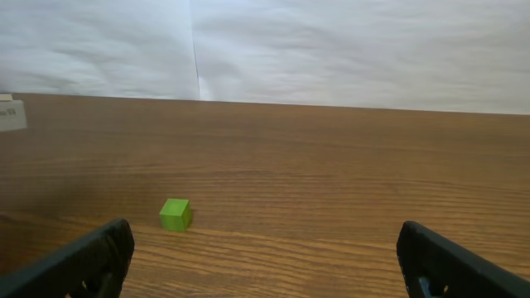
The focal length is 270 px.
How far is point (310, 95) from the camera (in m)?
0.61
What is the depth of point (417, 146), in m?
0.48
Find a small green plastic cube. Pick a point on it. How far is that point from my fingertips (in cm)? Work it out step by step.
Where the fingertips would meet: pixel (266, 232), depth ≈ 9.8 cm
Small green plastic cube: pixel (175, 212), depth ≈ 30.8 cm
Forward = object depth - fingertip depth = 30.8 - 9.8 = 21.0 cm
Right of the fingertips ≈ -10.2 cm
Down from the fingertips ≈ 4.0 cm
Total distance = √(forward² + right² + down²) = √(21.0² + (-10.2)² + 4.0²) = 23.7 cm
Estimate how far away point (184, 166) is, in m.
0.42
